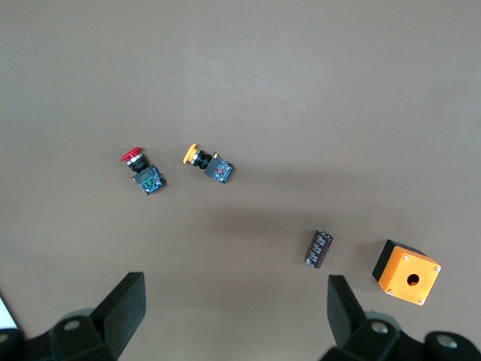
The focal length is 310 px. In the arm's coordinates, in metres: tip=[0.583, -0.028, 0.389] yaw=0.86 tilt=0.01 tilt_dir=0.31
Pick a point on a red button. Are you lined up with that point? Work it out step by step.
Red button: at (138, 165)
Spot straight below the gripper: (249, 175)
Offset right in the picture ≈ -0.183 m
Offset up in the picture ≈ 0.024 m
Picture right, in the arm's axes = (cos(yaw), sin(yaw)) = (cos(0.86), sin(0.86)) = (0.652, 0.758)
Picture up, in the arm's axes = (-sin(yaw), cos(yaw)) = (-0.758, 0.652)
Move = offset right · picture right + offset up · picture up = -0.183 · (0.652, 0.758) + 0.024 · (-0.758, 0.652) = (-0.138, -0.123) m
New position = tip + move = (0.583, -0.028) + (-0.138, -0.123) = (0.445, -0.151) m
Distance to move = √((-0.138)² + (-0.123)²) = 0.185 m
Lined up (within 0.02 m)? 0.185 ≥ 0.02, so no
